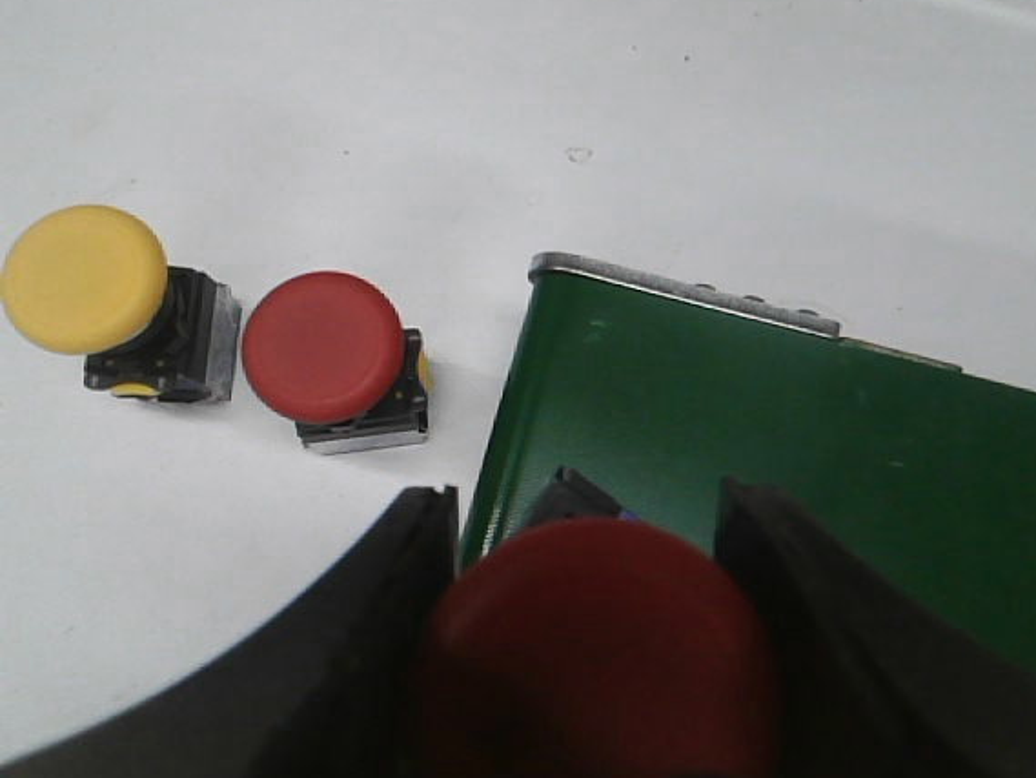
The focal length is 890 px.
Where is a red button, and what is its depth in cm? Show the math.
Location: (601, 664)
Edges: (426, 667), (765, 667)
Size in pixels = 765 − 426 = 339 px
Real size ≈ 3.6 cm
Depth = focal length × real size / size in pixels = 890 × 3.6 / 339 = 9.5 cm
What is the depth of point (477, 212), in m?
0.312
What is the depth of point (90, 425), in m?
0.285
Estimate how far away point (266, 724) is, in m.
0.066
